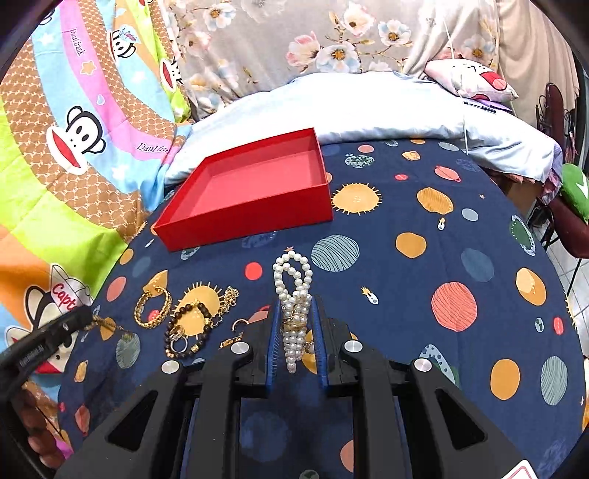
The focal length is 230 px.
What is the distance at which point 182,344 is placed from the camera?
197 mm

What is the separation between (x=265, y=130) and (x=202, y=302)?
1.479 feet

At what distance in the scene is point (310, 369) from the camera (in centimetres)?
15.9

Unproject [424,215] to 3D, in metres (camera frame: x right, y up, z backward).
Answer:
(0.153, 0.039, -0.240)

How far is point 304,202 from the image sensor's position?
250mm

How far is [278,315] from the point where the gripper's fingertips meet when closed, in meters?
0.028

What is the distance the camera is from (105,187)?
1.279 feet

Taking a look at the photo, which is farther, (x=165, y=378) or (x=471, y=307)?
(x=471, y=307)

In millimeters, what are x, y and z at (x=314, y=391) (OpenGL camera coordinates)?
(14, -107, -146)

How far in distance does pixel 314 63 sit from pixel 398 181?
1015mm

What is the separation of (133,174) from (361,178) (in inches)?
21.26

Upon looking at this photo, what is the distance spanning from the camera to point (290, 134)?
0.412m

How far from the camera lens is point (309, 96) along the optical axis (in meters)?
0.767

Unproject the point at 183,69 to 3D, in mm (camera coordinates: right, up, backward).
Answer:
(-550, 874, -751)

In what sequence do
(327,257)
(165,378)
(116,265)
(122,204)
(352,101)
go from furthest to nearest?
(352,101) > (122,204) > (116,265) > (327,257) > (165,378)

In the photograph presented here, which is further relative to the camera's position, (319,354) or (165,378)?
(319,354)

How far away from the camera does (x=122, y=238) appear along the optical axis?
14.75 inches

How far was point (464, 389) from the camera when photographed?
0.359 ft

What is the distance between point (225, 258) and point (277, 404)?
178 millimetres

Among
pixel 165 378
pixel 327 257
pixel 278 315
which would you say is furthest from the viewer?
pixel 327 257

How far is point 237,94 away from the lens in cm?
101.1

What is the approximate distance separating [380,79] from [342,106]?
0.558m

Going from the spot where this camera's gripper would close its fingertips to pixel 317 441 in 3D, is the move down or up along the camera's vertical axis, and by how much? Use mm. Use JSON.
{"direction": "down", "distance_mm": 99}

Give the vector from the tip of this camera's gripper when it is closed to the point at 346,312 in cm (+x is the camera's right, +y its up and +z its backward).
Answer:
(4.2, -1.8, -5.7)

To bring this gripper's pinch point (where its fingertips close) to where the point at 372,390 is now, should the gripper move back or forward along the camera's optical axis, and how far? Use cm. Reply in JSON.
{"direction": "back", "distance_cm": 7.3}

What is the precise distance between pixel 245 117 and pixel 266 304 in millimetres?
726

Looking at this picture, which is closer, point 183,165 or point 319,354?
point 319,354
